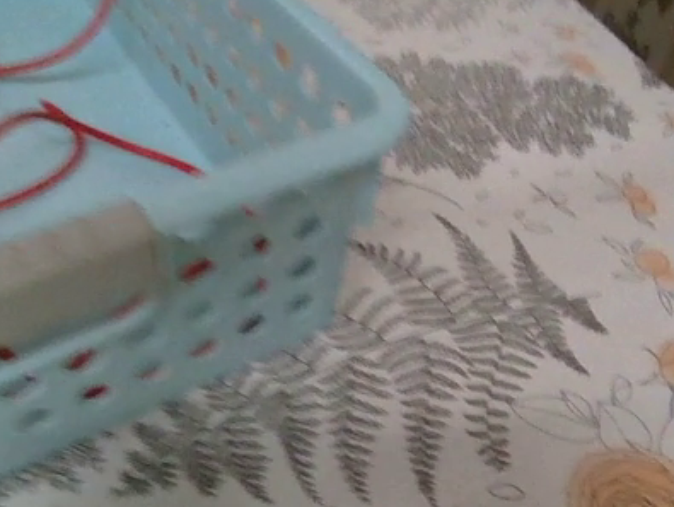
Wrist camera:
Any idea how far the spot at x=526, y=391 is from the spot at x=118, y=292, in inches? 5.1in
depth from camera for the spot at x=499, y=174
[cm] 26.7cm
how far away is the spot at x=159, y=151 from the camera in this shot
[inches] 10.1in
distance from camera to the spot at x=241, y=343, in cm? 18.1cm
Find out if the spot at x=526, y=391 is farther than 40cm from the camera no
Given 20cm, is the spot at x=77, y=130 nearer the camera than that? no
